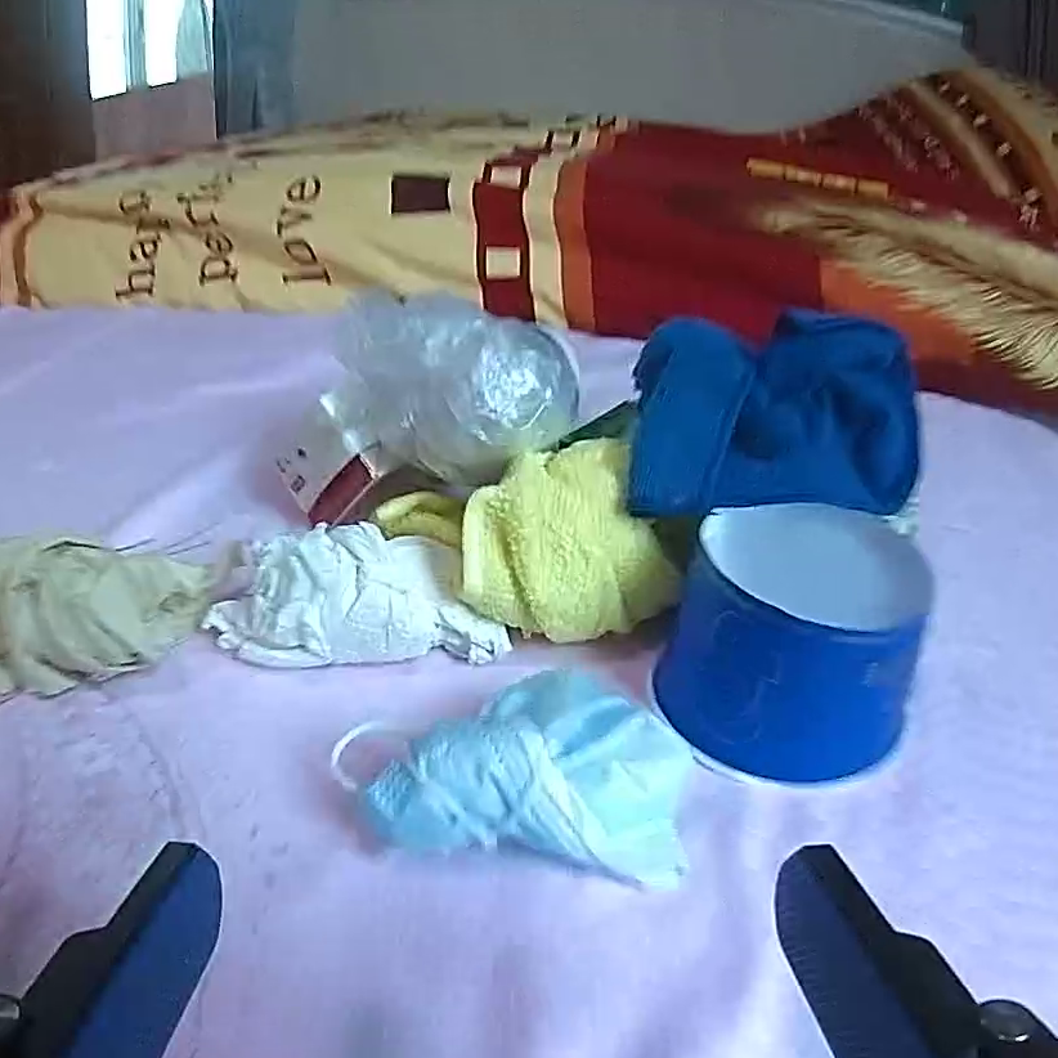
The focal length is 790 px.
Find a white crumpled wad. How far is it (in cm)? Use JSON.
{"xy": [346, 601], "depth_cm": 22.5}
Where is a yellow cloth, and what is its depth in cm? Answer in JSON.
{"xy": [565, 550], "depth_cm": 22.3}
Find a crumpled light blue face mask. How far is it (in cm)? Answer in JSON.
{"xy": [527, 781], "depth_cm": 17.4}
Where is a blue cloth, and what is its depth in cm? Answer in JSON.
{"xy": [784, 427], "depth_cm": 23.1}
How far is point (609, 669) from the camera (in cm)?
24.2
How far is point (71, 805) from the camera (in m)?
0.197
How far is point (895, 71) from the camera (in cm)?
130.0
